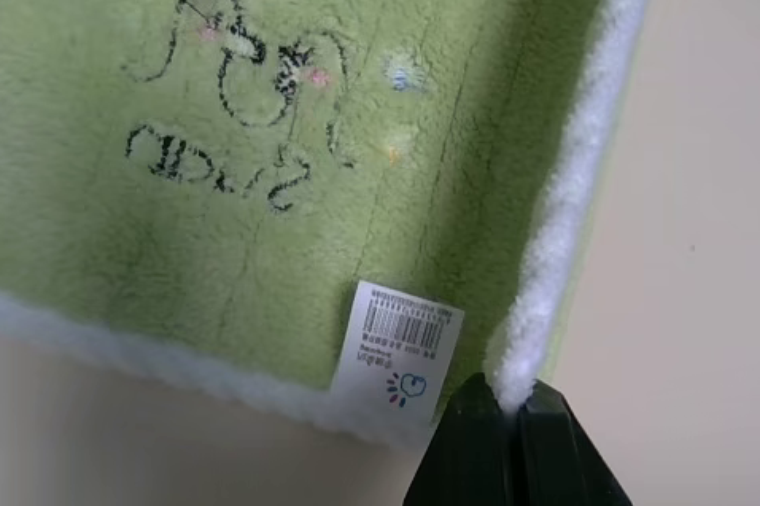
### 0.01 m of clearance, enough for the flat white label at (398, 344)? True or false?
False.

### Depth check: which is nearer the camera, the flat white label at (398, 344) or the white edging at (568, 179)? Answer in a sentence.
The white edging is closer.

